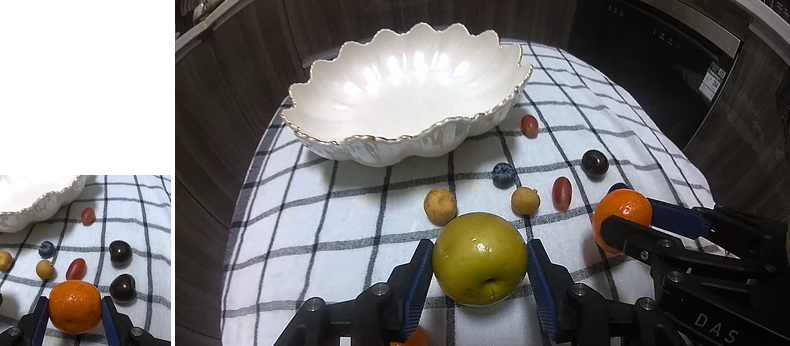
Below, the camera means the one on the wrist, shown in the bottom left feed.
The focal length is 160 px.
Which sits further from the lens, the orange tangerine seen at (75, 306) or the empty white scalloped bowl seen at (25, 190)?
empty white scalloped bowl

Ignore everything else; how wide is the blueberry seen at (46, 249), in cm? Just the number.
2.2

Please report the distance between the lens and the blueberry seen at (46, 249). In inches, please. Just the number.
8.1

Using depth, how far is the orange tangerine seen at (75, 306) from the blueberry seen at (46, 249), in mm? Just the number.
112

